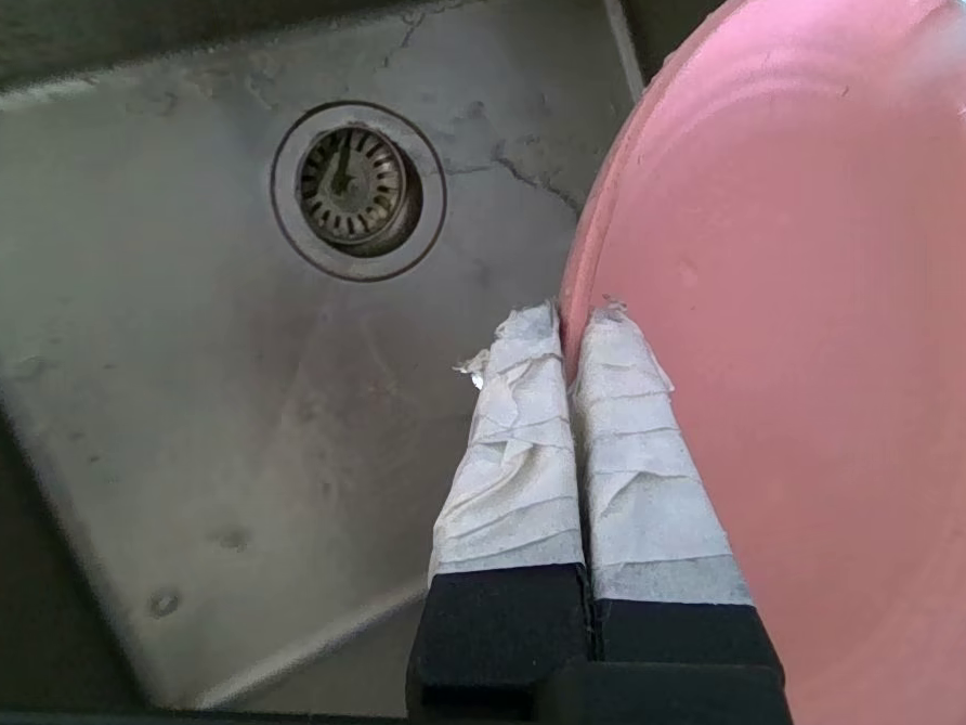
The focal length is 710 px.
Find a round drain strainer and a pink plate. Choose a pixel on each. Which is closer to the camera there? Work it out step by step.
Round drain strainer: at (352, 183), depth: about 47.3 cm
Pink plate: at (823, 237), depth: about 18.7 cm
Depths: 18.7 < 47.3
Answer: pink plate
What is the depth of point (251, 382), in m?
0.45
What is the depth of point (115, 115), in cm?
41.4
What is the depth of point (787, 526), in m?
0.19
